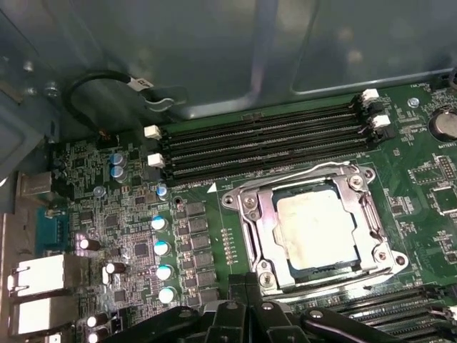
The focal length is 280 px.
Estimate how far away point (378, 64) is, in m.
0.185
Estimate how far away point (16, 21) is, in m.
0.111
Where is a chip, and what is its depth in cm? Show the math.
Pixel: (196, 209)
Opposite edges: (186, 210), (204, 207)
Size in pixels = √((204 - 186)² + (210 - 207)²) = 18 px
Real size ≈ 1.1 cm
Depth = focal length × real size / size in pixels = 280 × 1.1 / 18 = 17.1 cm
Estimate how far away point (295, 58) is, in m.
0.165
